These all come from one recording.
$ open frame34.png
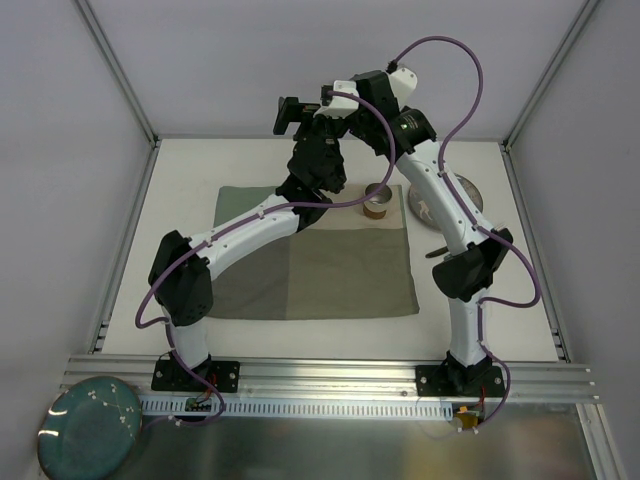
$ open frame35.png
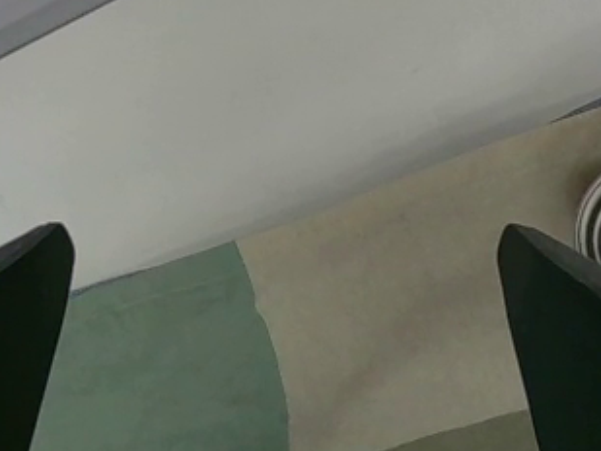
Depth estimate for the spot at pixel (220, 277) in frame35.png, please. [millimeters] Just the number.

502

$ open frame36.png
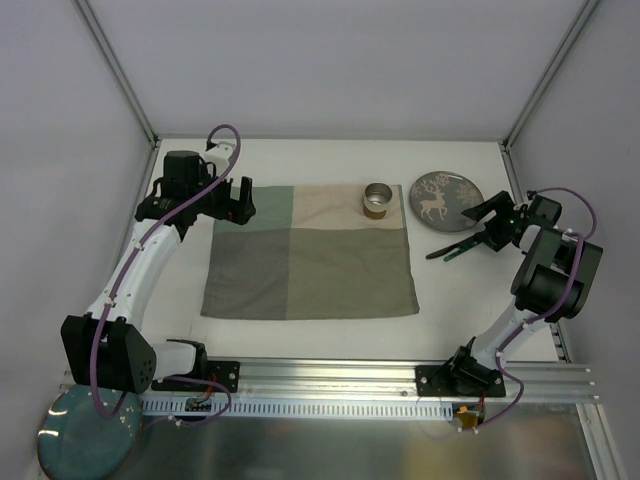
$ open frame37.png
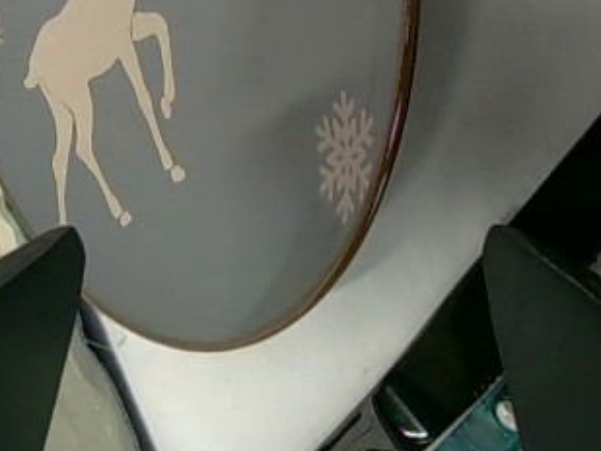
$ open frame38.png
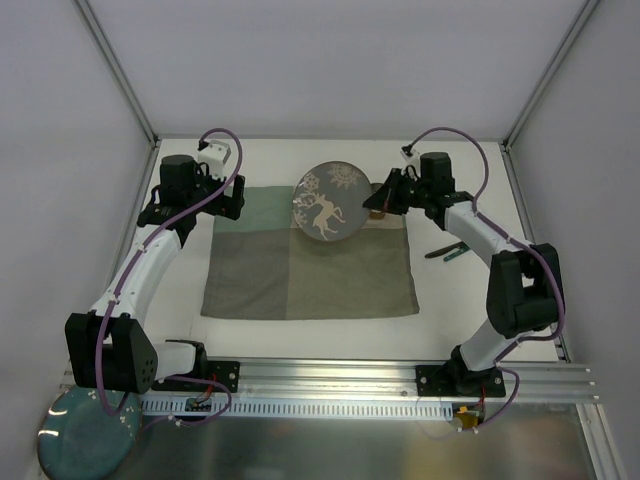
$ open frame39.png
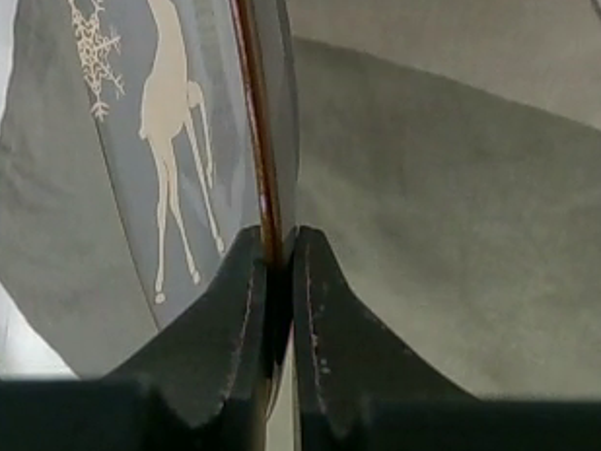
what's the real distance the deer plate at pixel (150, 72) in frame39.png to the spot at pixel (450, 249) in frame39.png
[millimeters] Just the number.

134

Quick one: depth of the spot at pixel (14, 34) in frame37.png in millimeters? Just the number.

253

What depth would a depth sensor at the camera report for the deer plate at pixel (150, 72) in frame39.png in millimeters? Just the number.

211

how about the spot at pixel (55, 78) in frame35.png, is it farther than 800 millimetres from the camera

No

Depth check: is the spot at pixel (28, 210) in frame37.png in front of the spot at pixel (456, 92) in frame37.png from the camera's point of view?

No

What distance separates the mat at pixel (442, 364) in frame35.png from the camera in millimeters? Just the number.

444

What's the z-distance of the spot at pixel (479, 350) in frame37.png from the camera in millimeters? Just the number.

162

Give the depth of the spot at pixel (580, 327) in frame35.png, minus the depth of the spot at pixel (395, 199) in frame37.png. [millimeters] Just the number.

-58

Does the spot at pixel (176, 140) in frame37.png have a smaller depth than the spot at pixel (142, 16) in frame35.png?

Yes

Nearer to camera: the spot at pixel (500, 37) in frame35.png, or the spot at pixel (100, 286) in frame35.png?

spot at pixel (500, 37) in frame35.png

